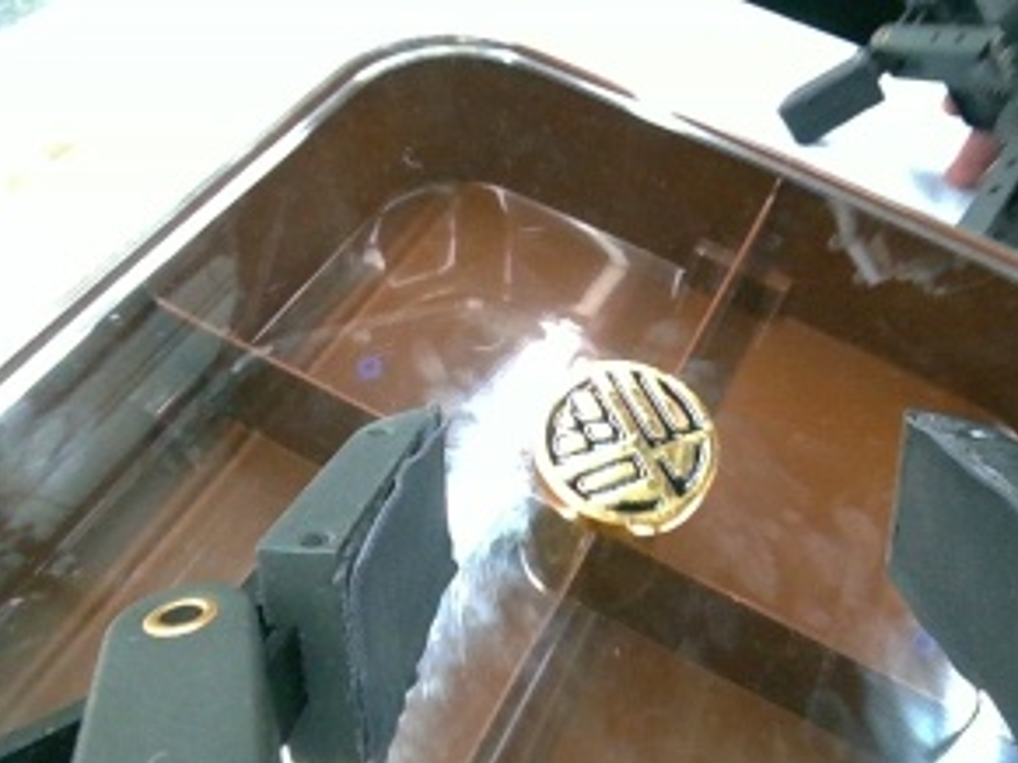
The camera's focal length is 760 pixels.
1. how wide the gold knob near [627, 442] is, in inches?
1.2 in
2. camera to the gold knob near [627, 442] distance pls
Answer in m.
0.131 m
